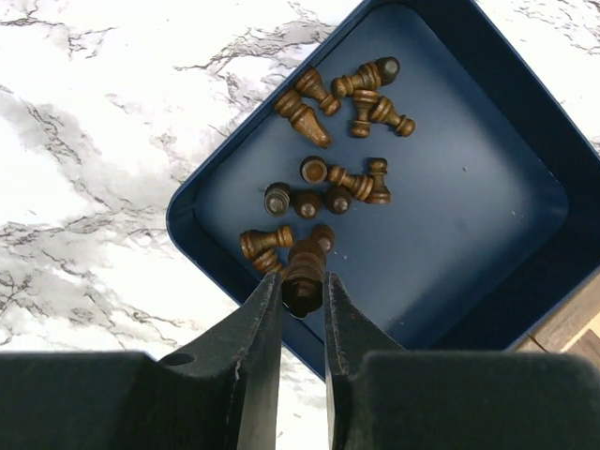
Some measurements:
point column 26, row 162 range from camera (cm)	25.6
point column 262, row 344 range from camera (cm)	8.3
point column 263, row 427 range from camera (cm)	8.2
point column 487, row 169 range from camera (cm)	25.1
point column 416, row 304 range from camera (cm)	26.7
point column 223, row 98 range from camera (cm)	24.8
